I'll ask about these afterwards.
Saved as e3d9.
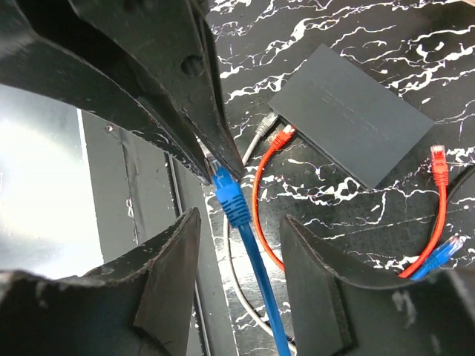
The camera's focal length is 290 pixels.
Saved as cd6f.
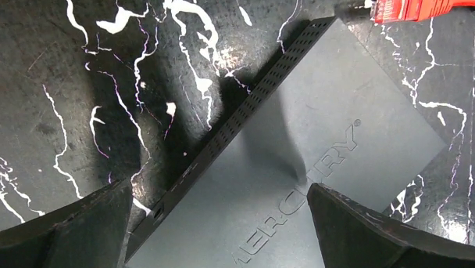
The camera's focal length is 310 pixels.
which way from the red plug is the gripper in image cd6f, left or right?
left
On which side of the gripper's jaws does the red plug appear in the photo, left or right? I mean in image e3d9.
right
